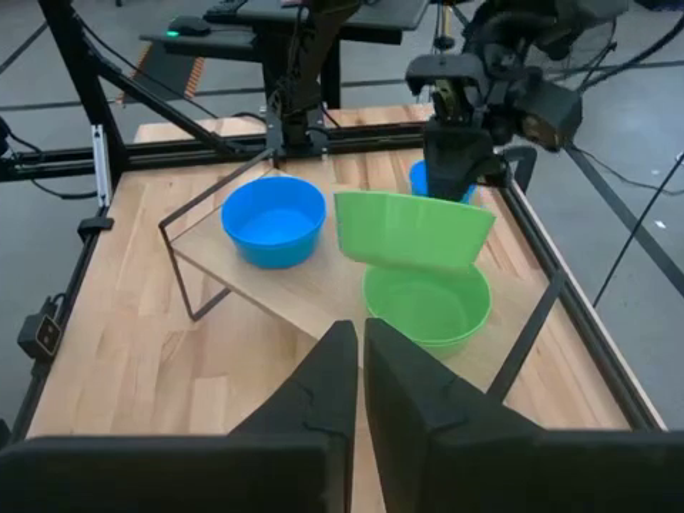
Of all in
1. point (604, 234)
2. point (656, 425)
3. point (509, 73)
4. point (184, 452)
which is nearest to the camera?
point (184, 452)

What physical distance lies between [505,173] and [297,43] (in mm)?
437

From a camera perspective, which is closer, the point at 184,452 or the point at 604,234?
the point at 184,452

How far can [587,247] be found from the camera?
1973 millimetres

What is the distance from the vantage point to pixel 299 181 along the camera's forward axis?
0.566 metres

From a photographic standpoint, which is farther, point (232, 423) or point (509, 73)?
point (232, 423)

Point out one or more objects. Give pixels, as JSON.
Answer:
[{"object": "held bowl", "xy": [413, 230]}]

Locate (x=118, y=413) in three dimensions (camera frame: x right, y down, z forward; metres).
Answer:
(-0.278, 0.196, 0.556)

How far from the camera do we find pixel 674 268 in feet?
6.195

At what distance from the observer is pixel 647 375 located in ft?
5.079

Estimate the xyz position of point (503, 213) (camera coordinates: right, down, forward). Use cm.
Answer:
(28.0, -7.6, 82.1)

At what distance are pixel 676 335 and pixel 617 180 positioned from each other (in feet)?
3.028

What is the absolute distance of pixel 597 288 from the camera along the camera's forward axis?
5.949 ft

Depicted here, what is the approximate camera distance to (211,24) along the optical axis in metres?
1.189

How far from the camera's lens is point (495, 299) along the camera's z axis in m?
0.502

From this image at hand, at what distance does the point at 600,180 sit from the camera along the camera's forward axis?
230.1cm

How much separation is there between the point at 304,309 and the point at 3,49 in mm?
4450

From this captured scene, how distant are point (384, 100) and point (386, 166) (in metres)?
2.170
